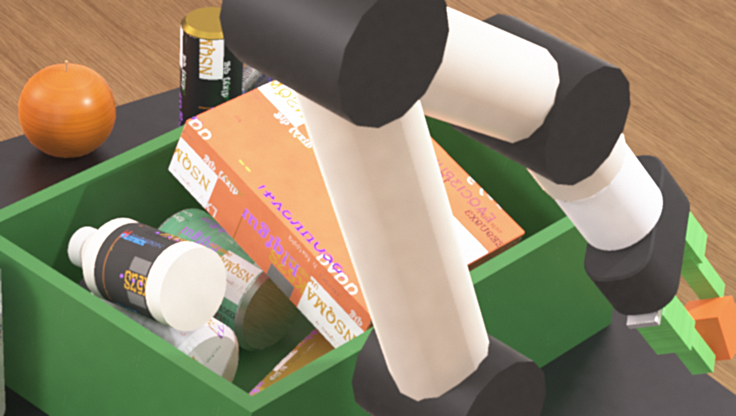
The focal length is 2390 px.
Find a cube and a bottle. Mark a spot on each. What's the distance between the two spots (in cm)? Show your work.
Cube: at (716, 324), depth ≈ 167.9 cm
Bottle: at (150, 272), depth ≈ 166.1 cm
Difference in the image plane ≈ 39.7 cm
Depth difference = 167.9 - 166.1 = 1.8 cm
Total distance = √(difference in the image plane² + depth difference²) = √(39.7² + 1.8²) = 39.7 cm
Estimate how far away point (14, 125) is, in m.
3.47
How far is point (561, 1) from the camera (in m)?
3.89
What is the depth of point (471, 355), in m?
1.43
